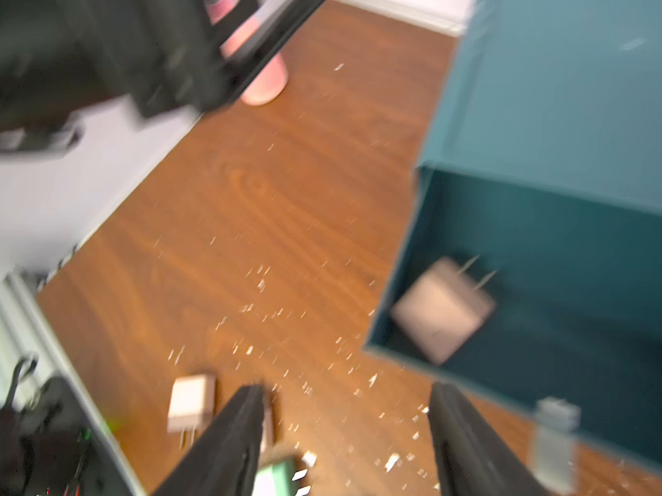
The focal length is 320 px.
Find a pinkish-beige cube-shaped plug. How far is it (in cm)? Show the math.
Pixel: (444, 308)
Endpoints: (412, 339), (472, 279)
Size in pixels = √((472 - 412)² + (339 - 279)²) = 85 px
Real size ≈ 5.0 cm
Distance from the camera = focal length × real size / size in pixels = 320 × 5.0 / 85 = 18.8 cm
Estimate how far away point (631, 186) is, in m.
0.15
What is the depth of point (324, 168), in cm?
47.5
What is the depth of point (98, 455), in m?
0.37
